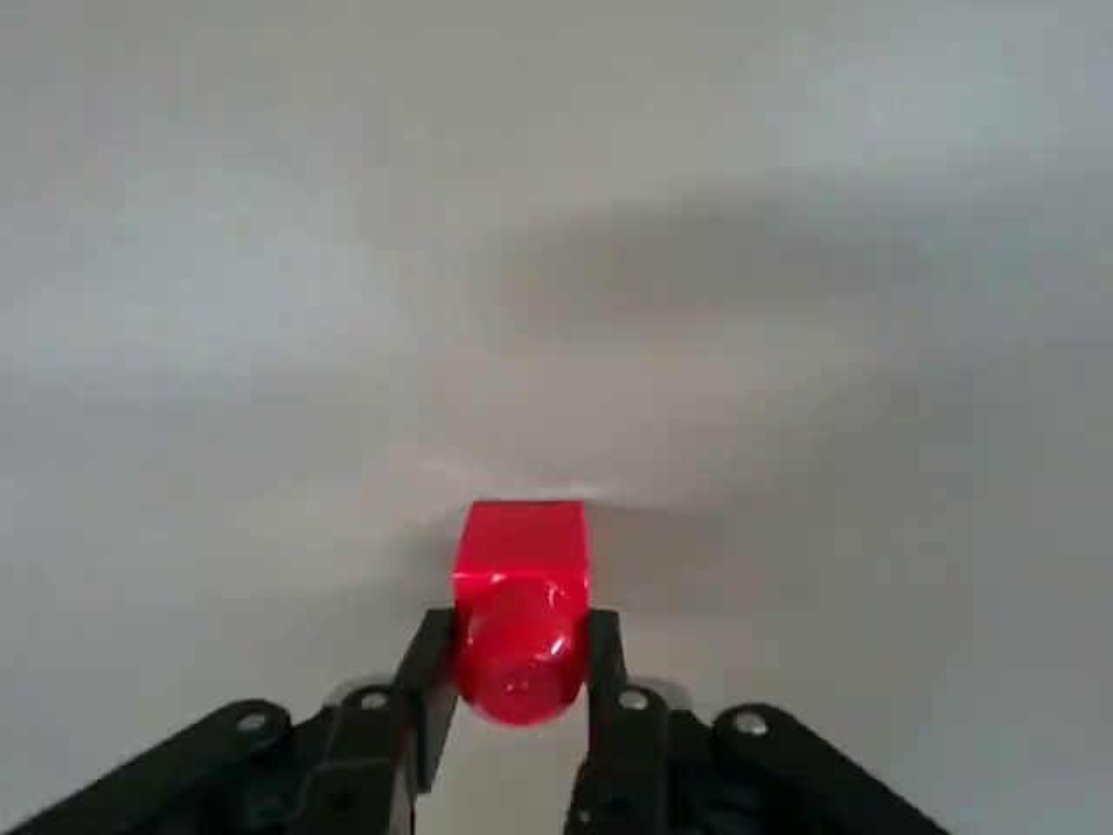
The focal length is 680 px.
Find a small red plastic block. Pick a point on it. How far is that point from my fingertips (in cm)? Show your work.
Where the fingertips would meet: at (523, 646), depth ≈ 15.6 cm
Small red plastic block: at (524, 561), depth ≈ 15.0 cm
Forward = object depth − fingertip depth = 15.0 − 15.6 = -0.6 cm
Right of the fingertips ≈ 0.0 cm
Down from the fingertips ≈ -2.1 cm
Distance = √(forward² + right² + down²) = √((-0.6)² + 0.0² + (-2.1)²) = 2.2 cm
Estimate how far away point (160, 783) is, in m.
0.09
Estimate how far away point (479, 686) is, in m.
0.14
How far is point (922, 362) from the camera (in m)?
0.17
